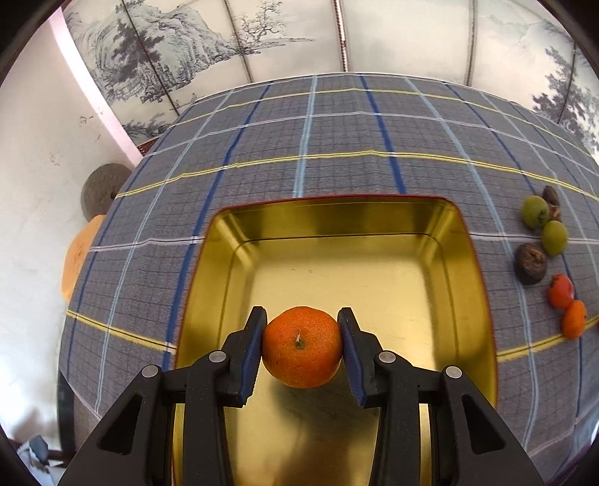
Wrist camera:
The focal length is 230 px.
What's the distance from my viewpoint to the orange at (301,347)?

9.5 cm

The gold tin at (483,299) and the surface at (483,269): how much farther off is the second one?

5.3 cm

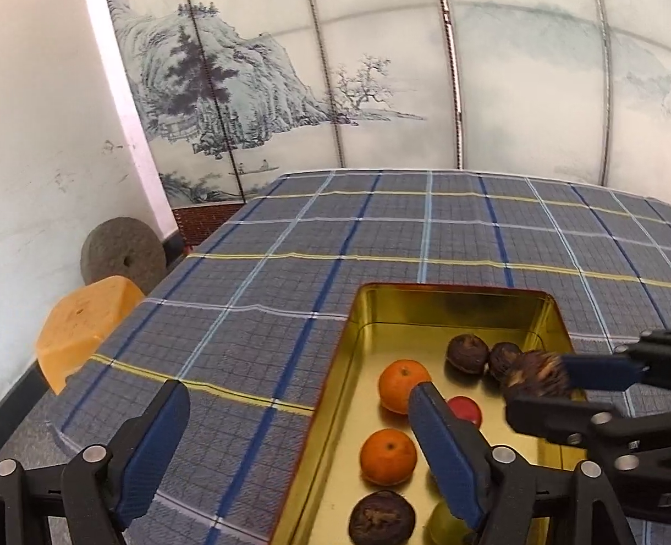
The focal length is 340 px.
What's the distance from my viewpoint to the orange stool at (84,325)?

66.6 cm

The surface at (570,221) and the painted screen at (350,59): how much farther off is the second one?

51.8 cm

